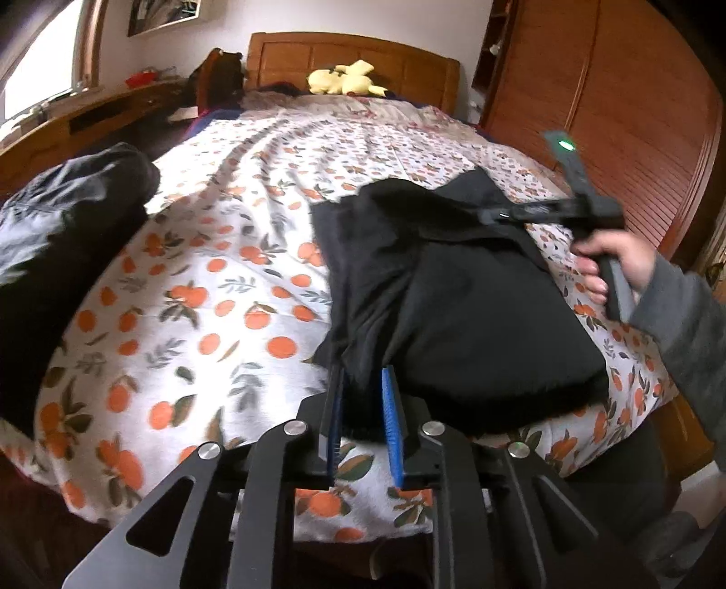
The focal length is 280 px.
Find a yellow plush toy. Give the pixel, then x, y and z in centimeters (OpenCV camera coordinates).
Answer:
(345, 79), at (-9.8, -134.1, 126.3)

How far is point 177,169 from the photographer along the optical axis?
456mm

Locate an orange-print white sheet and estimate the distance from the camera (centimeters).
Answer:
(236, 254), 28.4 centimeters

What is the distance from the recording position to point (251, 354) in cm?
17.8

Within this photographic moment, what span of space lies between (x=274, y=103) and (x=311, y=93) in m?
0.292

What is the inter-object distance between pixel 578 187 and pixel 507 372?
0.671 ft

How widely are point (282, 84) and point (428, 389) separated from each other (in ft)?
6.090

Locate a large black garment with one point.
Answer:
(458, 308)

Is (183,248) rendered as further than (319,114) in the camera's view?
No

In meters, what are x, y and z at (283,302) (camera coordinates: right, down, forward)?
(-0.065, -0.002, 0.228)

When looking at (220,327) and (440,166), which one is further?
(440,166)

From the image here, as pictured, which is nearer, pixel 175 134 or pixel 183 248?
pixel 183 248

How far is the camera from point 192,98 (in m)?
1.130

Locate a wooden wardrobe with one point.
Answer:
[604,113]

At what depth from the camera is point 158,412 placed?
5.27 inches

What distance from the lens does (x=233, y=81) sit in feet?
3.531

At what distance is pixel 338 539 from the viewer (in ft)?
0.407

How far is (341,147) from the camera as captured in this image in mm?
630

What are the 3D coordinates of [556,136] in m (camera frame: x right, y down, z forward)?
(0.200, -0.174, 0.196)

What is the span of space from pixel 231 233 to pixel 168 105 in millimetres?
1619

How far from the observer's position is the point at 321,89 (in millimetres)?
1261
